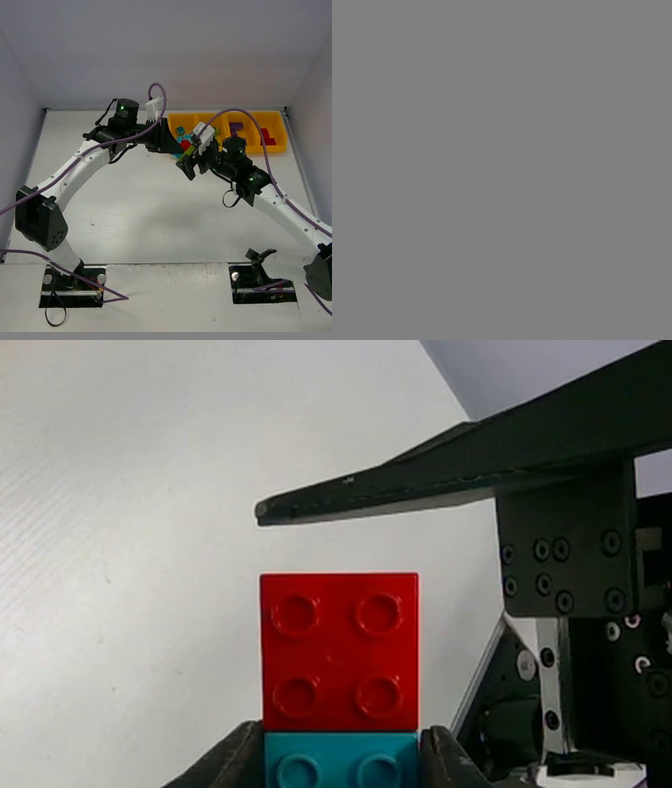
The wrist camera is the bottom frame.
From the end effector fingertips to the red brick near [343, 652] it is 26 mm.
